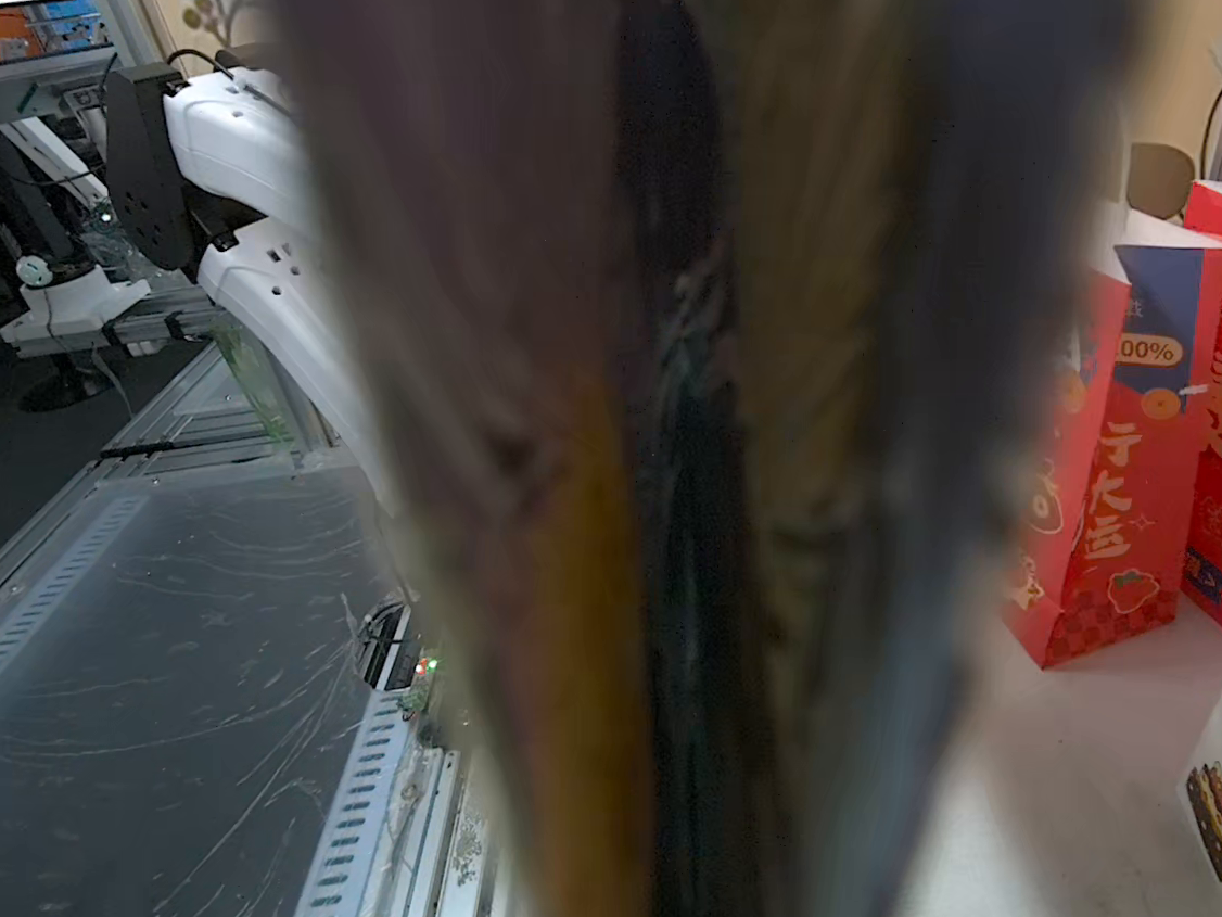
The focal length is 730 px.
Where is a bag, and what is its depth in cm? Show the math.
Pixel: (1102, 550)
Endpoints: (1082, 653), (1175, 226)
Size in pixels = sqrt((1175 - 1082)**2 + (653 - 226)**2) = 437 px
Physical size ~ 27.0 cm
Depth = focal length * physical size / size in pixels = 730 * 27.0 / 437 = 45.1 cm
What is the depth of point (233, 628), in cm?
62.9
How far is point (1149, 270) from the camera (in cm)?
40.6
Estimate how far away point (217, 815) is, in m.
0.489
